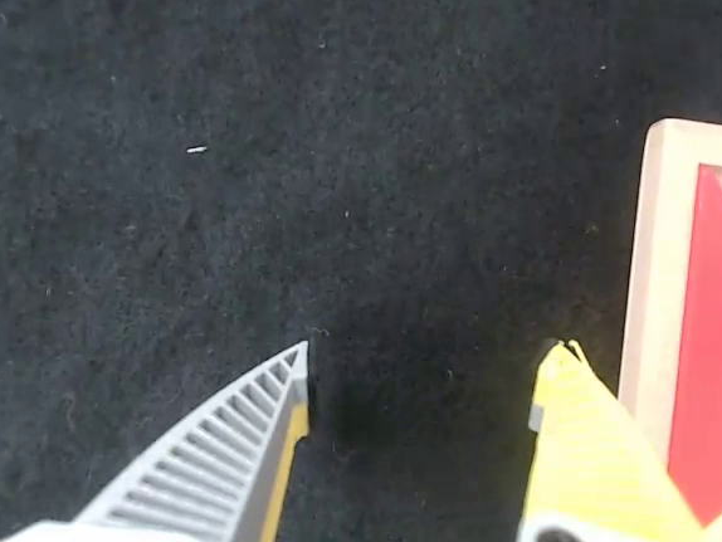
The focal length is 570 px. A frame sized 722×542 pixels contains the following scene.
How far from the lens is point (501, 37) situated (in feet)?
0.485

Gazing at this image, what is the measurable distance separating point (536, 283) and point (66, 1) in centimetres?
13.6

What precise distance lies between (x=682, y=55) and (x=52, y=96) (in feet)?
0.524

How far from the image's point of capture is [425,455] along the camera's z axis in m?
0.142

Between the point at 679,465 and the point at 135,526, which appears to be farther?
the point at 679,465

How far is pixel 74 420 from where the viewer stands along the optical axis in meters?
0.136

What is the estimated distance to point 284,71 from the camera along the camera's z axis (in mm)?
143

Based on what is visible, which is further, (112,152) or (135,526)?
(112,152)

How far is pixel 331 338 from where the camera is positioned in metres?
0.142

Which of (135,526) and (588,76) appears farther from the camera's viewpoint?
(588,76)

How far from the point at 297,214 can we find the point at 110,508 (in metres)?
0.081

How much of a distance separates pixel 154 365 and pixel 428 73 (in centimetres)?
10.0

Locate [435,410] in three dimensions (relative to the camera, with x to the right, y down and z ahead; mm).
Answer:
(19, 35, 143)

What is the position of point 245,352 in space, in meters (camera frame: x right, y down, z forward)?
(-0.028, 0.020, 0.140)

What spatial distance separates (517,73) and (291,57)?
2.27 inches

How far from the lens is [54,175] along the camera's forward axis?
0.138m

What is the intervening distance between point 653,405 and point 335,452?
0.256 ft

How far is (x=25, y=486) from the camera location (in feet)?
0.441

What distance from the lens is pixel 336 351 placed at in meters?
0.142

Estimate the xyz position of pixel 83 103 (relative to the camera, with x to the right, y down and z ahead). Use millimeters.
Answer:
(-68, -41, 139)

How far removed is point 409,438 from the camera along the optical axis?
0.142 metres
